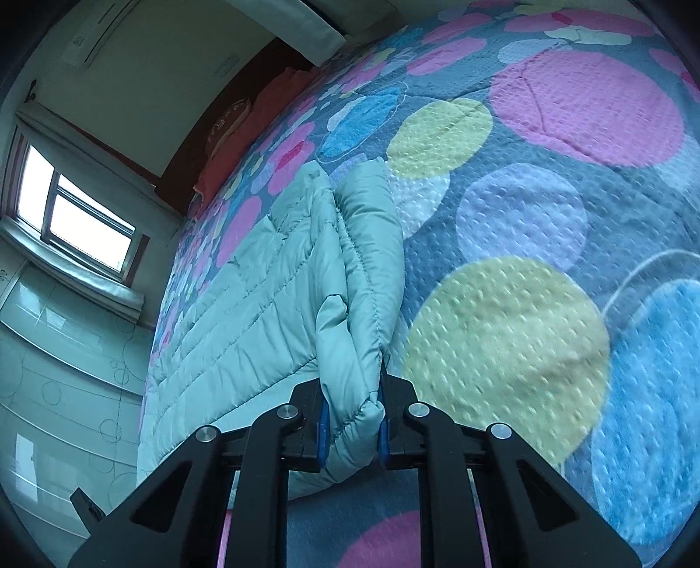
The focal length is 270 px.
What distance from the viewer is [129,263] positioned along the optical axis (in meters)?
1.730

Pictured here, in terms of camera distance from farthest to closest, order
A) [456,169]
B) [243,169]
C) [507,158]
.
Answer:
[243,169], [456,169], [507,158]

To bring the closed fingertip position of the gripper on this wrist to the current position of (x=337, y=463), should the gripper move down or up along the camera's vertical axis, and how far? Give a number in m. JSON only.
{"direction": "down", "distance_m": 0.036}

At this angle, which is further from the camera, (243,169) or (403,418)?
(243,169)

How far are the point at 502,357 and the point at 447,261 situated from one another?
6.0cm

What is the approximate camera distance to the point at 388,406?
78mm

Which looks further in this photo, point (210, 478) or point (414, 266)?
point (414, 266)

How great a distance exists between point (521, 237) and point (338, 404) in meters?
0.115

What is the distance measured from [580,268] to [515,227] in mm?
42

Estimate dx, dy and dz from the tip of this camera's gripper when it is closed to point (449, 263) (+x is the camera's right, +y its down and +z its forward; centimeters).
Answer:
(5.0, -5.2, 0.9)

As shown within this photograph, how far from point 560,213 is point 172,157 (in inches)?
79.99

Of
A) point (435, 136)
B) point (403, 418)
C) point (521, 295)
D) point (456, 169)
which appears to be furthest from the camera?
point (435, 136)

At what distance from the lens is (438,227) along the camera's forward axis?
154 mm

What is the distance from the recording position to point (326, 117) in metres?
0.415

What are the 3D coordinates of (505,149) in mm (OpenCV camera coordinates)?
(98, -93, 134)

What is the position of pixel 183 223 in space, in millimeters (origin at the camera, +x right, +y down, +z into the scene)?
(-1172, -479, 1519)

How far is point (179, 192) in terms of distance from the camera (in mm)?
1456

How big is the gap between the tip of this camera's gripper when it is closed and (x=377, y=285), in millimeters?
42

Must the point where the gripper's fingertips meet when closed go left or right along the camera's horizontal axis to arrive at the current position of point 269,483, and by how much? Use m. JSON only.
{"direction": "left", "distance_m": 0.020}

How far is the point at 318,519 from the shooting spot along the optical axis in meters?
0.120

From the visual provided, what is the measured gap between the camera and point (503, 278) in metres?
0.114

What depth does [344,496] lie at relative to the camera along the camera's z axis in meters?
0.118

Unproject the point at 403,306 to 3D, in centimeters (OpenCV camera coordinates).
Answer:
(2.8, 0.8, 15.1)

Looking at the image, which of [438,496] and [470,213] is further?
[470,213]

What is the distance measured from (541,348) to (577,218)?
6.7cm

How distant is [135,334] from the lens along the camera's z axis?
6.211ft

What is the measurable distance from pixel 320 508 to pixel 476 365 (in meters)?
0.125
